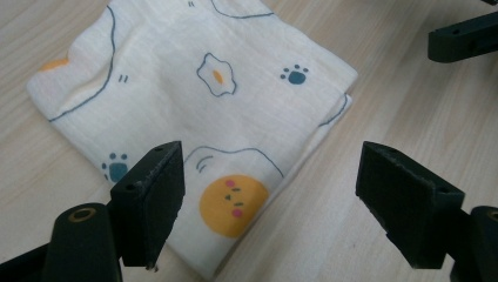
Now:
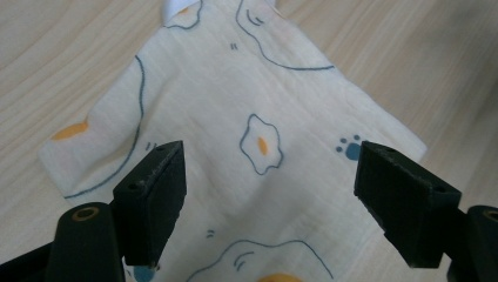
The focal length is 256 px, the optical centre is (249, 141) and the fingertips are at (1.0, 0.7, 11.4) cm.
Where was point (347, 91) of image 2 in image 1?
[286, 31]
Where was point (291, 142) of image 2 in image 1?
[243, 74]
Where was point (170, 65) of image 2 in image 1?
[137, 14]
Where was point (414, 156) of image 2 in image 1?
[347, 80]
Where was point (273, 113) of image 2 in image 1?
[226, 53]
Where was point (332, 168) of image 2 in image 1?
[279, 91]
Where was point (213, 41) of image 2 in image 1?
[174, 0]
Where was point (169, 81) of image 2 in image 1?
[137, 27]
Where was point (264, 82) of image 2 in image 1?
[218, 30]
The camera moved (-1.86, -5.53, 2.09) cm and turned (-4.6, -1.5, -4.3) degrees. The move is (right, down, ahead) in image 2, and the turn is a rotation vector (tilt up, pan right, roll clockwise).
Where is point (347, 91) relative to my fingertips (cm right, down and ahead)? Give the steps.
Match in image 1: (286, 31)
Lens distortion: small
Corrected for the turn = (286, 31) rotated by (4.6, 1.5, 4.3) degrees = (304, 9)
Shift in y = 9 - 91 = -82 px
Pixels from centre = 9 - 141 = -132 px
Depth = (focal length · move down - pixels from centre · move ahead) / shift = (256 · (-5.53) - (-132) · 2.09) / (-82) = (-1415.68 - (-275.88)) / (-82) = -1139.8 / (-82) = 13.9 cm
Right of the camera = (x - centre x) · depth / focal length = (347 - 249) · 13.9 / 256 = 5.3 cm
Down from the camera = (y - centre y) · depth / focal length = (91 - 141) · 13.9 / 256 = -2.7 cm
Offset = (right, down, depth) - fingertips = (5.3, -2.7, 13.9) - (1.0, 0.7, 11.4) = (4.3, -3.4, 2.5) cm
Between the fingers? no
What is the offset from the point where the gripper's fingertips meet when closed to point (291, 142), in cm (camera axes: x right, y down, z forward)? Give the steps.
Match in image 1: (243, 74)
Lens distortion: small
Corrected for the turn = (243, 74) rotated by (4.6, 1.5, 4.3) degrees = (256, 52)
Shift in y = 52 - 142 = -90 px
Pixels from centre = 52 - 141 = -89 px
Depth = (focal length · move down - pixels from centre · move ahead) / shift = (256 · (-5.53) - (-89) · 2.09) / (-90) = (-1415.68 - (-186.01)) / (-90) = -1229.67 / (-90) = 13.7 cm
Right of the camera = (x - centre x) · depth / focal length = (291 - 249) · 13.7 / 256 = 2.2 cm
Down from the camera = (y - centre y) · depth / focal length = (142 - 141) · 13.7 / 256 = 0.1 cm
Offset = (right, down, depth) - fingertips = (2.2, 0.1, 13.7) - (1.0, 0.7, 11.4) = (1.2, -0.6, 2.3) cm
Between the fingers? no
